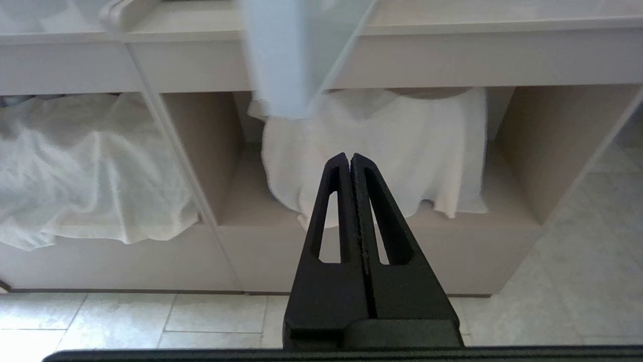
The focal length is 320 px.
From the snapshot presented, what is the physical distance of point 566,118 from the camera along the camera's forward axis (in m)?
0.71

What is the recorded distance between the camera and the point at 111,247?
0.93 metres

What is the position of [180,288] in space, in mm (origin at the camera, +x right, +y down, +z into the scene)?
(-493, 371, 1113)

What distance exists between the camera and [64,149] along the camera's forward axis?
0.80 metres

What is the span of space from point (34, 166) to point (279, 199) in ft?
2.11

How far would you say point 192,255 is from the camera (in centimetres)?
95.4

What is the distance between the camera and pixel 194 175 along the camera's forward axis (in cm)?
71.9

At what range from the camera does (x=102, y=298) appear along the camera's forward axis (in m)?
1.15

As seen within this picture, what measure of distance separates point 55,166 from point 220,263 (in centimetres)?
49.9

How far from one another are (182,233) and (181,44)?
1.760 ft

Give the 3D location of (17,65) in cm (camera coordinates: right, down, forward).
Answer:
(-50.9, -19.1, 53.6)

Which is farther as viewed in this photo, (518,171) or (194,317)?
(194,317)

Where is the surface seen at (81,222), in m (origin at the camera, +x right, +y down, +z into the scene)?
(-0.651, 0.113, 0.866)

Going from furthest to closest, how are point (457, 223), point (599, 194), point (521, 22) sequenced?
point (599, 194) → point (457, 223) → point (521, 22)

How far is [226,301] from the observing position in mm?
1124

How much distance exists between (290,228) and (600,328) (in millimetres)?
1040

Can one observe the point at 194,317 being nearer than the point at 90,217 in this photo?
No

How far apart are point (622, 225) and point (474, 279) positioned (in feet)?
2.47

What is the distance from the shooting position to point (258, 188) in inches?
36.64

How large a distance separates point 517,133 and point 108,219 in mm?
1149

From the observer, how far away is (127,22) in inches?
19.19

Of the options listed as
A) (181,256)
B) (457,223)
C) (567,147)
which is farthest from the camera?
(181,256)

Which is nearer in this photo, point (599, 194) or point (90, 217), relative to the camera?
point (90, 217)
